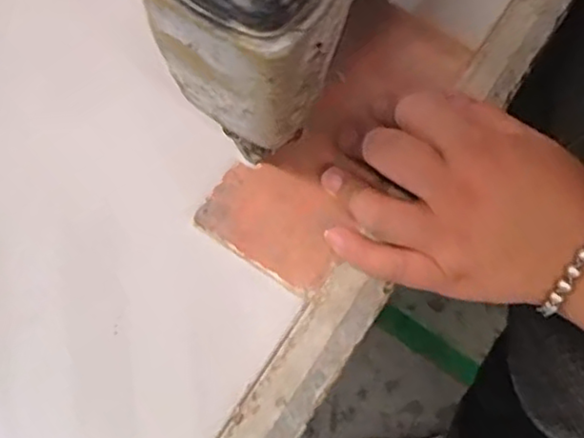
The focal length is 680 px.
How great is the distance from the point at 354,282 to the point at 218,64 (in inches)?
5.89

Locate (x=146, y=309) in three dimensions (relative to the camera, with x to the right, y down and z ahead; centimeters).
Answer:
(-7.5, 4.7, 35.3)

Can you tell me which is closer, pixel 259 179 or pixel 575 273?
pixel 575 273

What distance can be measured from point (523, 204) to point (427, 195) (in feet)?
0.14

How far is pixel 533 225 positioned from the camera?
313 mm

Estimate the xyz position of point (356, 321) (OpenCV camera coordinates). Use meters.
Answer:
(0.032, 0.050, 0.334)

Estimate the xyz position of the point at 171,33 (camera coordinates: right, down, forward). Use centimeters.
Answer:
(-4.1, -6.3, 23.0)

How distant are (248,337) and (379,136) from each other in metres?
0.12

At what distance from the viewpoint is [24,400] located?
33.0 cm

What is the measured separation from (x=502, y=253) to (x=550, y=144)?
0.196ft

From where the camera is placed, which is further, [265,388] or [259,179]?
[259,179]

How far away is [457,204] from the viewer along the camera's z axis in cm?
31.7

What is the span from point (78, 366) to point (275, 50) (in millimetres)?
207

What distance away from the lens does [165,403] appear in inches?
13.24

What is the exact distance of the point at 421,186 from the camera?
12.55 inches

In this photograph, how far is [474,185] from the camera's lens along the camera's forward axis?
31.7 cm

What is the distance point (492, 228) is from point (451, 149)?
0.04 meters

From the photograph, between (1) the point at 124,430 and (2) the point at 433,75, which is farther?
(2) the point at 433,75

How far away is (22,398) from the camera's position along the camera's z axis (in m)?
0.33

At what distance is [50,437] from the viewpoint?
0.33m

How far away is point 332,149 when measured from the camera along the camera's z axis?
0.36 m
